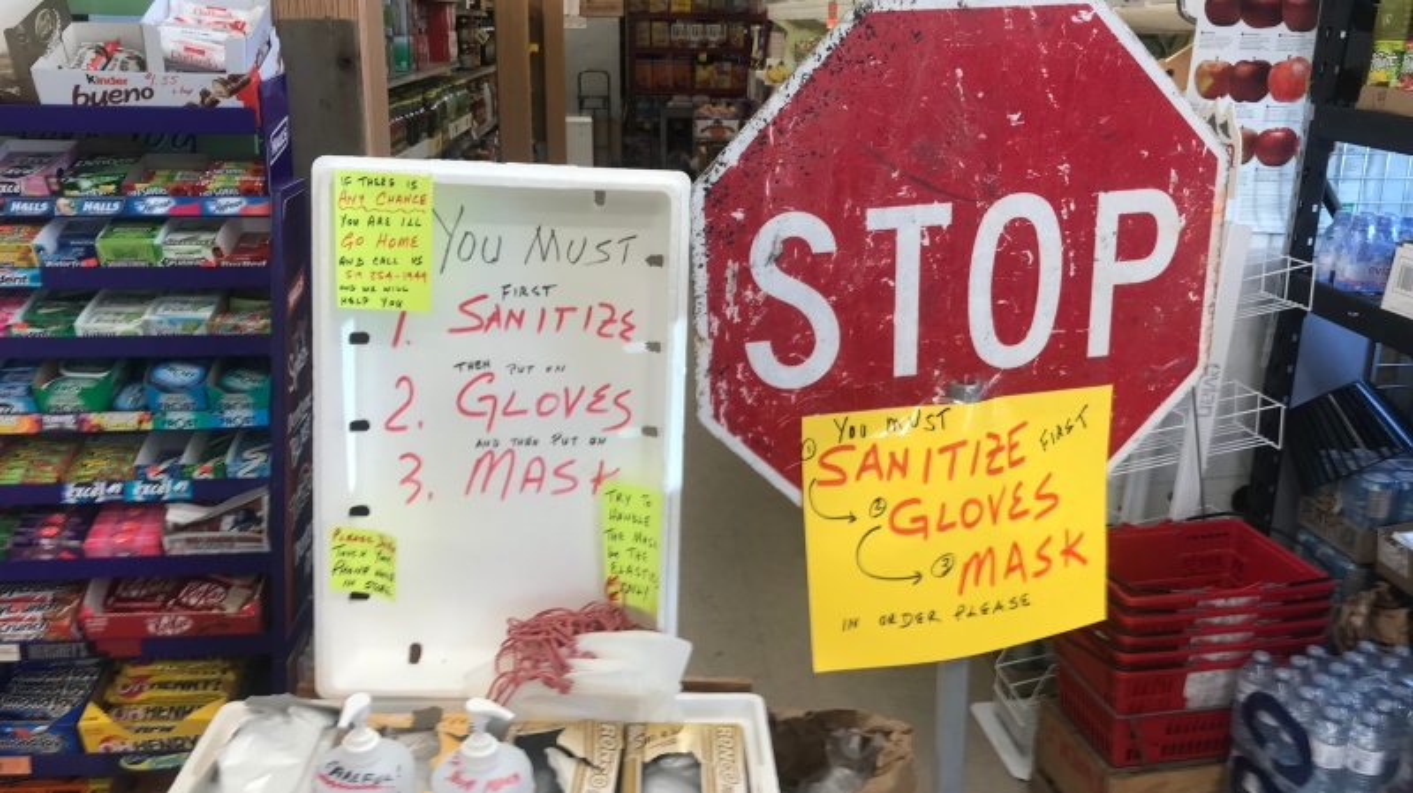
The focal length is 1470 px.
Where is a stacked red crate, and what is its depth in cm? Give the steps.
Location: (1182, 638)
Endpoints: (1083, 733), (1277, 546)
Span in pixels = √((1277 - 1083)² + (733 - 546)²) = 269 px
Physical span ≈ 41.0 cm
Depth = focal length × physical span / span in pixels = 1470 × 41.0 / 269 = 224.1 cm
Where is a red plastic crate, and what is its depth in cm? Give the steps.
Location: (1198, 650)
Endpoints: (1088, 649), (1323, 636)
Span in pixels = √((1323 - 1088)² + (649 - 636)²) = 235 px
Physical span ≈ 35.4 cm
Depth = focal length × physical span / span in pixels = 1470 × 35.4 / 235 = 221.4 cm
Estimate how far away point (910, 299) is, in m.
1.418
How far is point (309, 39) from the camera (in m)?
2.211
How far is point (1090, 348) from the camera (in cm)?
146.2
